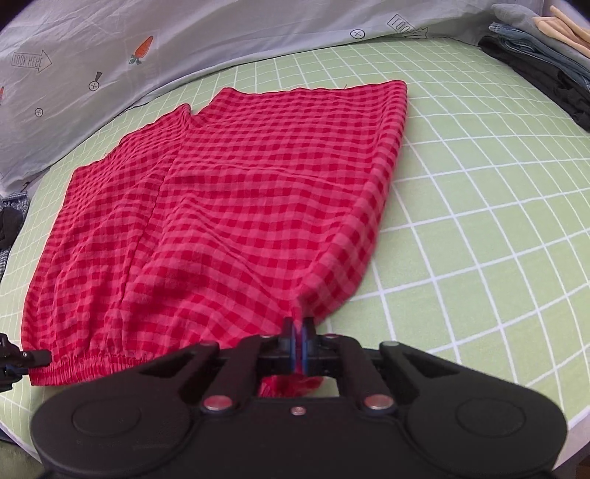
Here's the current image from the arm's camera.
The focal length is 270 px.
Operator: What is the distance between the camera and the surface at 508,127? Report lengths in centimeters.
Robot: 24.0 cm
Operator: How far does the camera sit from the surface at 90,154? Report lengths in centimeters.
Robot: 42.0 cm
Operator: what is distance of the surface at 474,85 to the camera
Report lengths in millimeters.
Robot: 299 mm
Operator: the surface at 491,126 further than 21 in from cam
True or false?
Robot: False
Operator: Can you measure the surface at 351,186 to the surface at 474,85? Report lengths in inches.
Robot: 12.4 in
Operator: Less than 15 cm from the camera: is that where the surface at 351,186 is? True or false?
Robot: False
